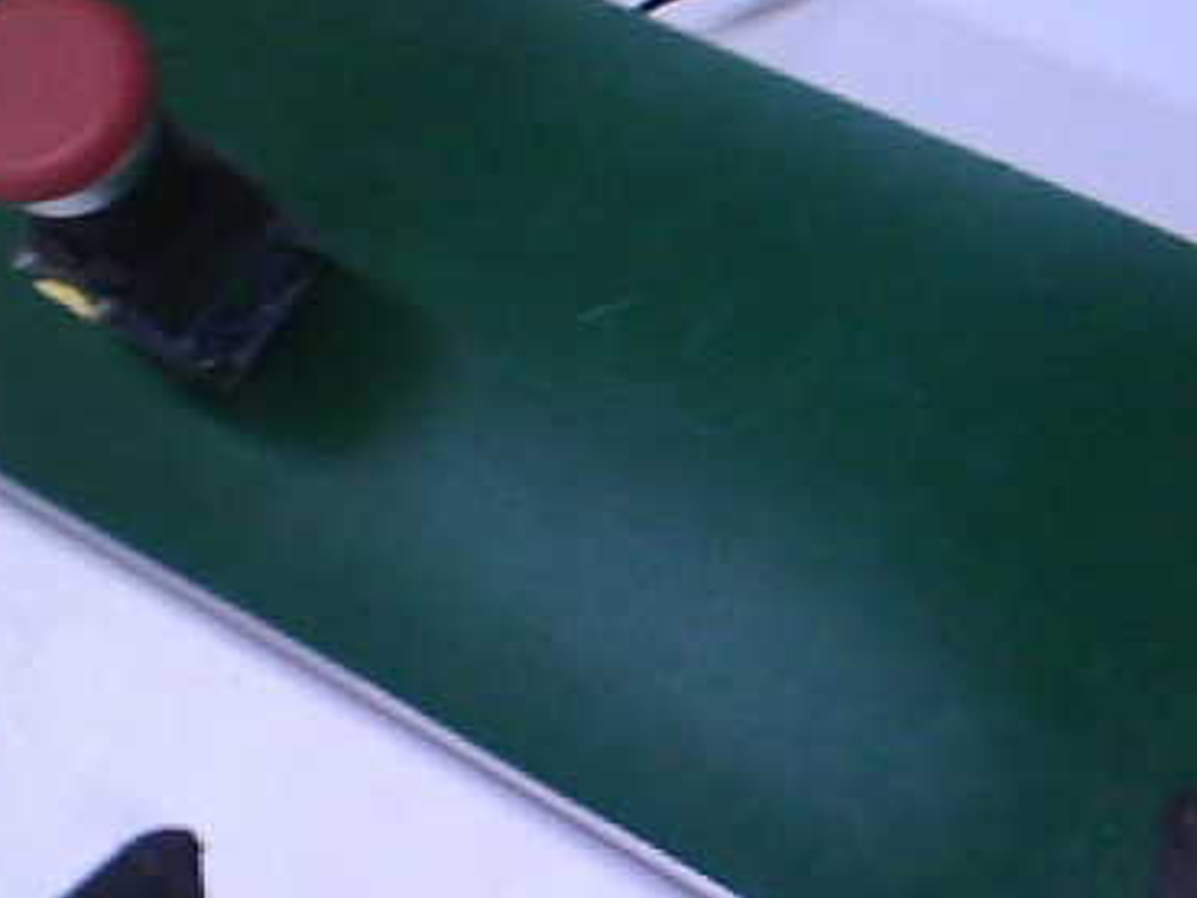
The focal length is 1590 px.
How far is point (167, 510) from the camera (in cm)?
30.4
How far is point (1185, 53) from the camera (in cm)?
38.8
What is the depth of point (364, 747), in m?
0.356
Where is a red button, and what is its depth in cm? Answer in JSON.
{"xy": [37, 92], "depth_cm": 24.7}
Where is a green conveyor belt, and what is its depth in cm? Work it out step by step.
Location: (870, 513)
Edge pixels: (540, 777), (821, 94)
Size in the image = √((821 − 540)² + (777 − 94)²) = 739 px
True size ≈ 14.3 cm
Depth = focal length × true size / size in the image = 1590 × 14.3 / 739 = 30.8 cm
